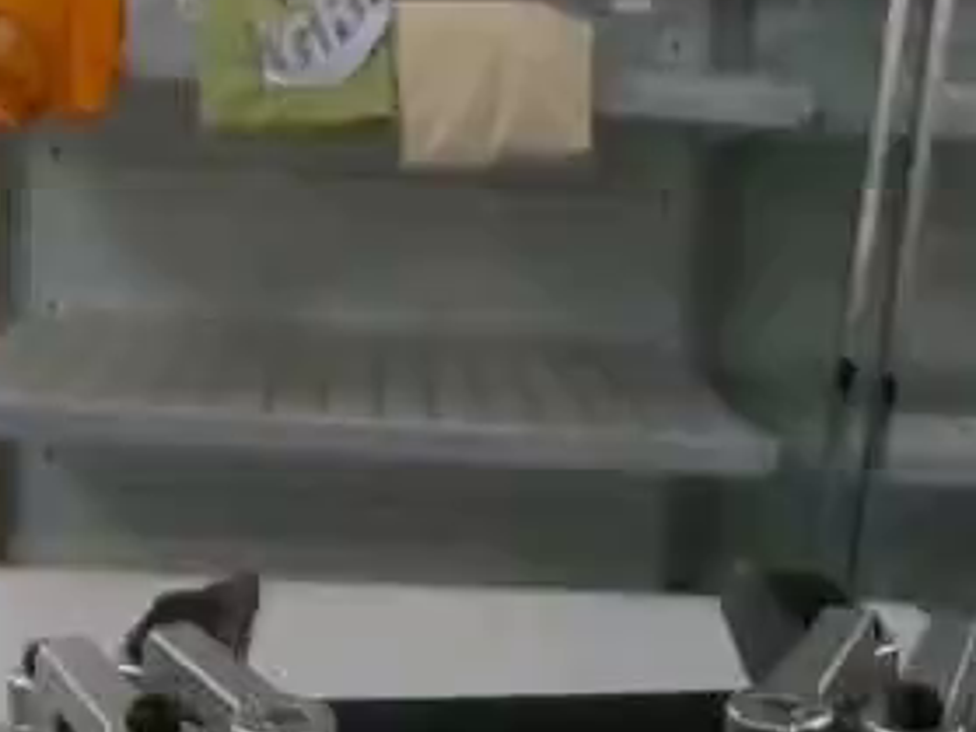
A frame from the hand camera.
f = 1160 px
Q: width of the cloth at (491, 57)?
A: About 7.3 inches.
